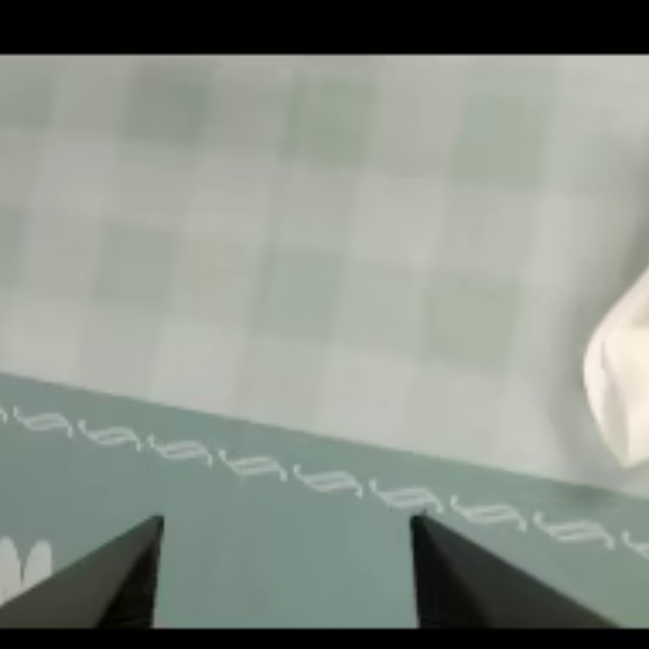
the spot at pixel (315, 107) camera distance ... 36.6 cm
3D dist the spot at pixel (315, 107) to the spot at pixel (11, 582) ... 25.8 cm
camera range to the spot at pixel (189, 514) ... 34.3 cm
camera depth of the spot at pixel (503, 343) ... 33.8 cm
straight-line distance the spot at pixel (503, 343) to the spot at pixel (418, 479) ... 6.9 cm
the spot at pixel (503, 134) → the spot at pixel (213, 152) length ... 13.0 cm
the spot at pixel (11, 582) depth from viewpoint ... 34.5 cm
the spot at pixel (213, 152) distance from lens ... 36.9 cm
